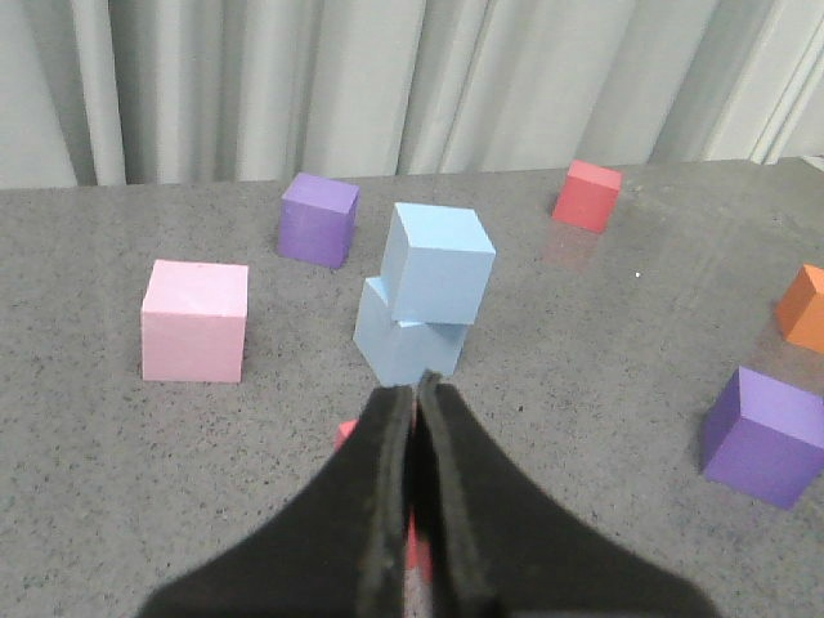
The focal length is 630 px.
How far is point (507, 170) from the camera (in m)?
0.92
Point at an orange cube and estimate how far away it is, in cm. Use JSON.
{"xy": [800, 312], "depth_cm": 62.2}
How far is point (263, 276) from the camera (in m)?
0.55
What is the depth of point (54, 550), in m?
0.32
